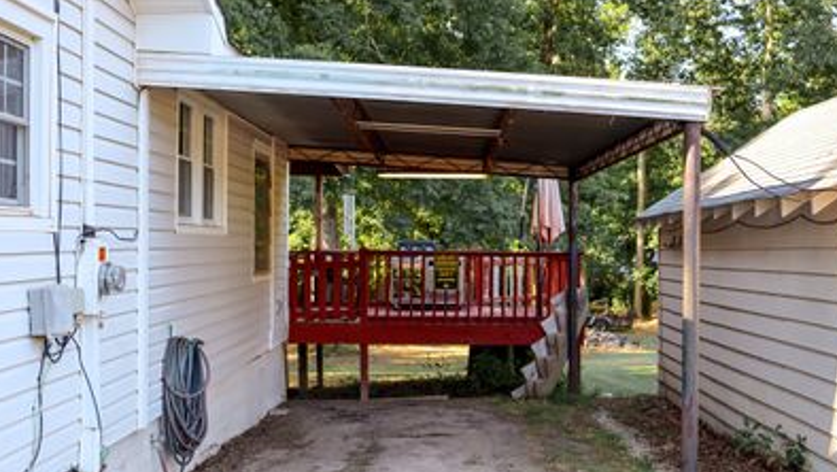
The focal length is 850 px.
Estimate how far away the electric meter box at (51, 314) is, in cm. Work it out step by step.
Opposite edges: (27, 309), (82, 309)
Real size ≈ 26.3 cm
Size in pixels = 82 - 27 = 55 px
Distance from the camera = focal length * real size / size in pixels = 850 * 26.3 / 55 = 406.5 cm
